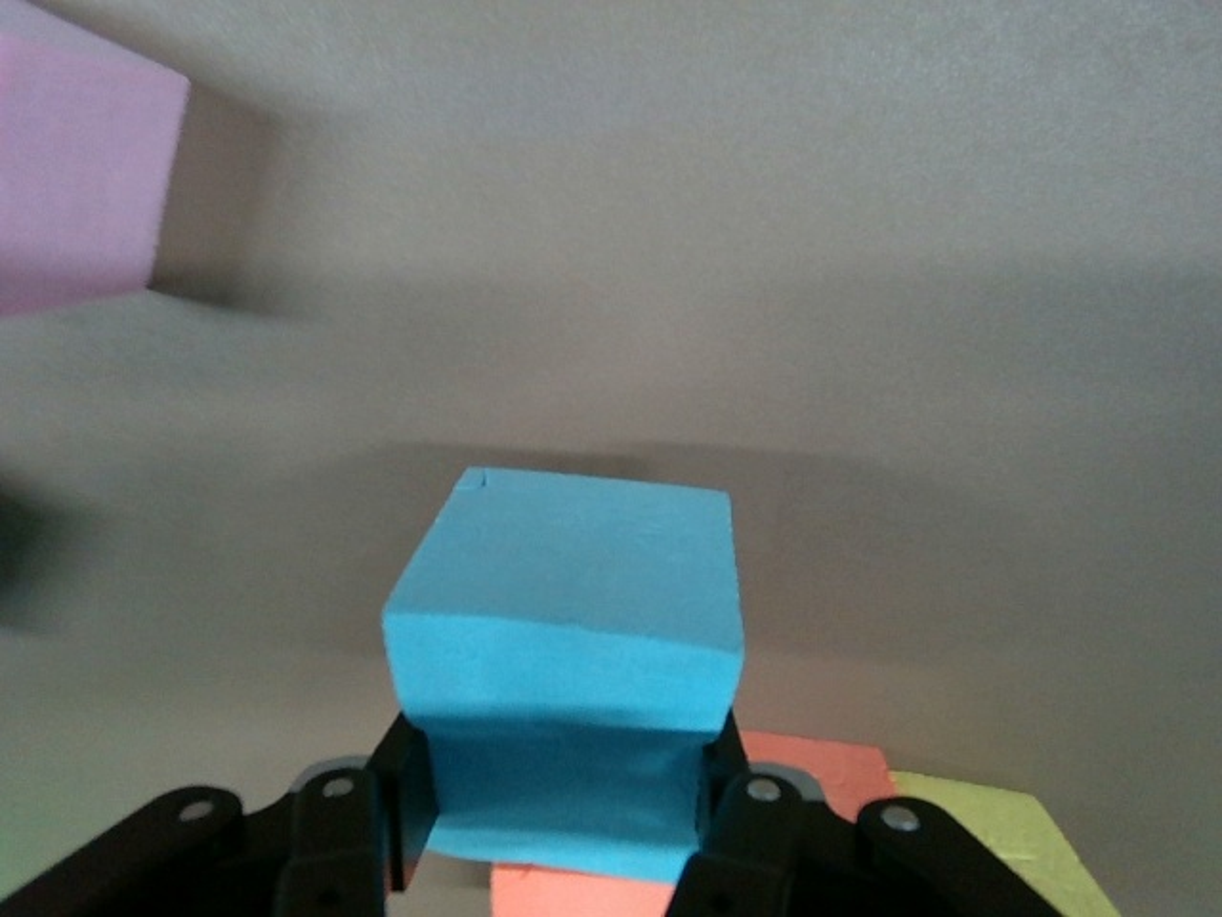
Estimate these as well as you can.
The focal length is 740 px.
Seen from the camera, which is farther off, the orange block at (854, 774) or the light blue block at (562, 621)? The orange block
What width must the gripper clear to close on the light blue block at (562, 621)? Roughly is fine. Around 59 mm
